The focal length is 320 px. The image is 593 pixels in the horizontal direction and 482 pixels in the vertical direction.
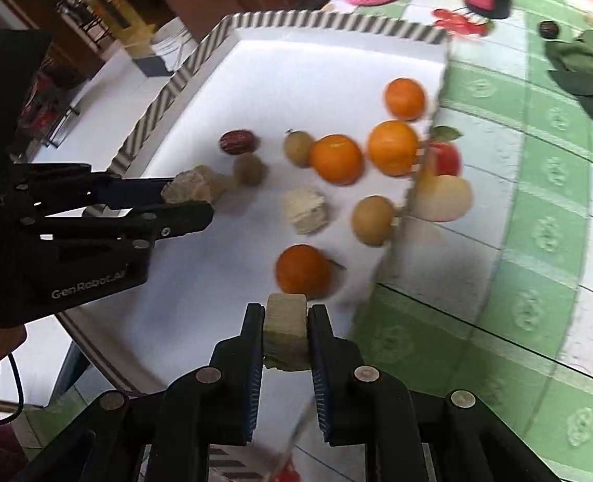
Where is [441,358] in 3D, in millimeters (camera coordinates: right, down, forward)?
(78, 63, 151)

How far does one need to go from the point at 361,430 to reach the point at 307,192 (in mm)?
141

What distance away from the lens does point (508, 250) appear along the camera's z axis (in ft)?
0.51

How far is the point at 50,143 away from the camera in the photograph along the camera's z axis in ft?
7.47

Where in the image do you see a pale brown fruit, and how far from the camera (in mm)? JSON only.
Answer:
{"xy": [373, 221], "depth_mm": 167}

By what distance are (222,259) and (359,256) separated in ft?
0.29

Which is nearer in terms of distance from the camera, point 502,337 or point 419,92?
point 502,337

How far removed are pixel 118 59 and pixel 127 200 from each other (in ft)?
11.16

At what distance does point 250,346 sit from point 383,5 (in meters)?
0.37

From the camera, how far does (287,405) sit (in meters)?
0.17

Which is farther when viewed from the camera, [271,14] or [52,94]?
[52,94]

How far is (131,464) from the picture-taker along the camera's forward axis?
5.0 centimetres

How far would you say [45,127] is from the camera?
234.4 centimetres

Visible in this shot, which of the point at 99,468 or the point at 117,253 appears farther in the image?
the point at 117,253

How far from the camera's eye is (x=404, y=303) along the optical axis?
16.9cm

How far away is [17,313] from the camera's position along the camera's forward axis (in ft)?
0.26

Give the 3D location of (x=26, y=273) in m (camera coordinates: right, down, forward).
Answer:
(-0.092, 0.012, 0.080)

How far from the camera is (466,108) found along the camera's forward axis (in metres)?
0.20
